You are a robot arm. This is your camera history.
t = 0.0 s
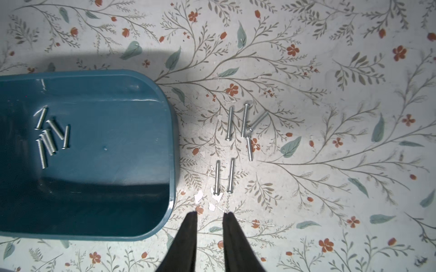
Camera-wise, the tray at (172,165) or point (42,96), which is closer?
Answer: Going with the tray at (172,165).
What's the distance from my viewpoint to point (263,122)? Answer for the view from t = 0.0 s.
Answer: 21.0 centimetres from the camera.
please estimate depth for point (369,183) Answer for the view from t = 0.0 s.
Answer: It's 20.5 centimetres away.
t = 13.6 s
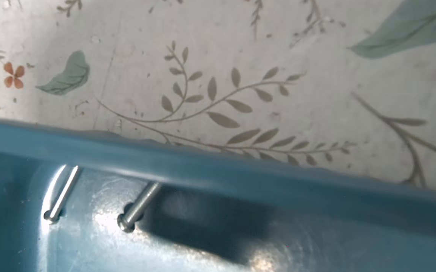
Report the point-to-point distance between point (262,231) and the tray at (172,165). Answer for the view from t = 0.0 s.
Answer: About 16.3 centimetres apart.
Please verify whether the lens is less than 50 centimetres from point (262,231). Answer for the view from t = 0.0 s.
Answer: yes
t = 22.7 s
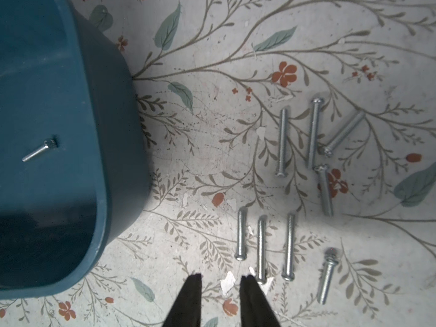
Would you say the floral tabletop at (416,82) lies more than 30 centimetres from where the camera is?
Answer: no
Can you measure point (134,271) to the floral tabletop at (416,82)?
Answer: Best guess: 23.8 centimetres.
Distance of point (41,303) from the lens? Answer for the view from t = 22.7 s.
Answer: About 19.9 centimetres.
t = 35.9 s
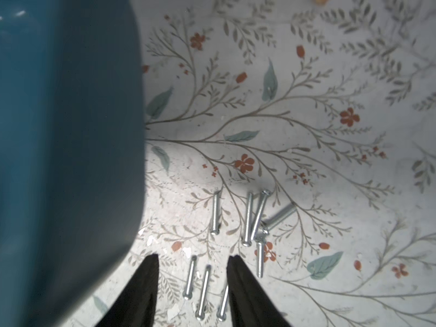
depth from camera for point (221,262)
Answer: 17.1 centimetres.
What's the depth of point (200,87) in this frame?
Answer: Approximately 15.8 centimetres.
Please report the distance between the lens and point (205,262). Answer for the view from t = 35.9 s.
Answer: The camera is 17.1 centimetres from point (205,262).
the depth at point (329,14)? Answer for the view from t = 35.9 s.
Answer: Its depth is about 15.7 centimetres.
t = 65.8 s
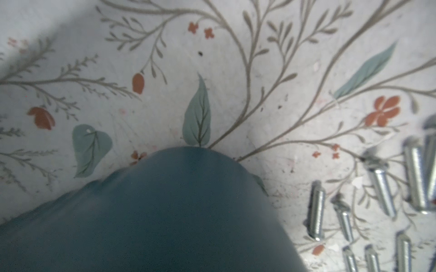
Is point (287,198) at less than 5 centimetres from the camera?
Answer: no
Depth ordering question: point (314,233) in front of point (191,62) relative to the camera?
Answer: no
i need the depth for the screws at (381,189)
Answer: The screws at (381,189) sits about 8.5 centimetres away.
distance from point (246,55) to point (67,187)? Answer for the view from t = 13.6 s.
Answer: Estimated: 9.7 centimetres.
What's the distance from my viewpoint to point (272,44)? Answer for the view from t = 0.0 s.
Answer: Close to 20.4 centimetres.
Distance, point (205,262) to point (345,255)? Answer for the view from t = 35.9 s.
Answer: About 12.1 centimetres apart.
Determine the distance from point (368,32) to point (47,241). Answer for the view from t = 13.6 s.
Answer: I get 16.0 centimetres.
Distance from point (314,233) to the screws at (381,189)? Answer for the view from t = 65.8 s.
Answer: They're about 4.4 centimetres apart.
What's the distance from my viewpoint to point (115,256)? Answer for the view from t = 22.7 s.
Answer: It's about 17.8 centimetres away.
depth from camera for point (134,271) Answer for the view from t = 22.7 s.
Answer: About 17.5 centimetres from the camera.
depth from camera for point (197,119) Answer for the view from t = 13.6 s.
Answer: Approximately 10.8 centimetres.
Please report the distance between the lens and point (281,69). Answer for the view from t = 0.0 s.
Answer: It's 20.5 centimetres away.
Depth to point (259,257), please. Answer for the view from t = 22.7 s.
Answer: The depth is 14.8 centimetres.
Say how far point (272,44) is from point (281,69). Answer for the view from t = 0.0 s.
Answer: Best guess: 3.3 centimetres.
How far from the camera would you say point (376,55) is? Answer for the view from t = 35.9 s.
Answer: It's 16.1 centimetres away.
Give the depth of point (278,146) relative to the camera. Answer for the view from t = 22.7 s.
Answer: The camera is 14.1 centimetres from point (278,146).
